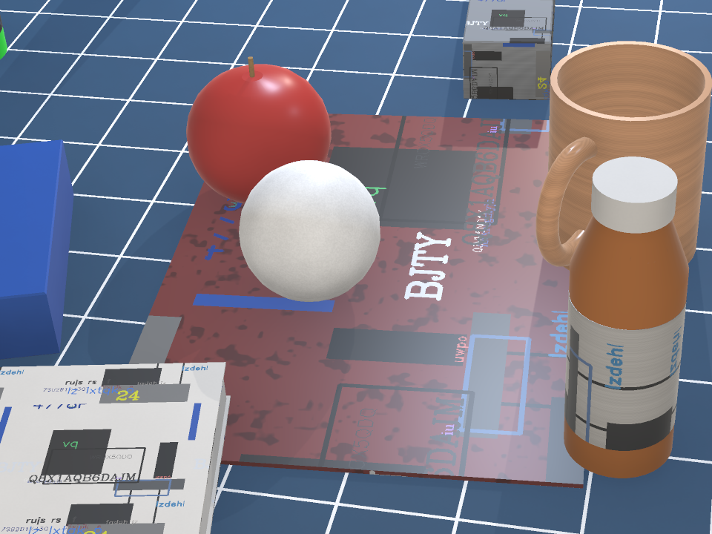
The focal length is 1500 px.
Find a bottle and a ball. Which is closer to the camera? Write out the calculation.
Bottle: at (625, 322), depth ≈ 54.8 cm
Ball: at (309, 231), depth ≈ 65.5 cm
Depths: 54.8 < 65.5
Closer: bottle
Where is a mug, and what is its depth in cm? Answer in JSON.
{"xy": [605, 138], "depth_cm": 65.1}
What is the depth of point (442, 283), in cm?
70.3
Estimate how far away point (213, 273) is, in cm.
72.0
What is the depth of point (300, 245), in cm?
65.6
